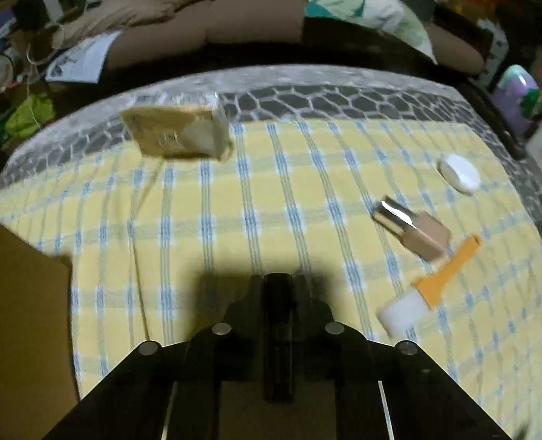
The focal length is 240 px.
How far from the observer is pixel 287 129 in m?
0.200

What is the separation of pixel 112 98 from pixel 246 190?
25.7cm

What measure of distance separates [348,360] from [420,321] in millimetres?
93

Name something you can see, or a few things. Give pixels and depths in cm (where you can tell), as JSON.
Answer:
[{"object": "yellow checked cloth", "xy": [279, 204], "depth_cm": 16.3}, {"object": "brown sofa", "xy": [220, 14]}, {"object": "black tube", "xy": [278, 333]}, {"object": "white round case", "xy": [459, 173], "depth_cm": 16.6}, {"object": "cardboard box", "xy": [10, 302]}, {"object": "tan wrapped packet", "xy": [178, 130], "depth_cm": 15.1}]

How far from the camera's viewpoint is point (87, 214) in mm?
153

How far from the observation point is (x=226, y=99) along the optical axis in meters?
0.226

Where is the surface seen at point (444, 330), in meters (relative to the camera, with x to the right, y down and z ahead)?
(0.116, 0.074, 0.118)

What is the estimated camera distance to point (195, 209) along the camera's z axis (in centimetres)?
16.0

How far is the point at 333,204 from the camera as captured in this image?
16.4 cm

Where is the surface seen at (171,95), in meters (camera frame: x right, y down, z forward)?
(-0.069, -0.086, 0.139)

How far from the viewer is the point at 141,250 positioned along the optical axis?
14.3 centimetres

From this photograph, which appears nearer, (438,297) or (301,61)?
(438,297)

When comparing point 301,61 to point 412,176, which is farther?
point 301,61

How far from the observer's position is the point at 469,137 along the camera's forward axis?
0.214 metres

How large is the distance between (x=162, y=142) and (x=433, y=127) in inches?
11.08

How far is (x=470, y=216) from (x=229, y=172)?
0.212 metres

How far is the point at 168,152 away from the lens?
174 mm

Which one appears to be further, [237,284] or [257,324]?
[237,284]
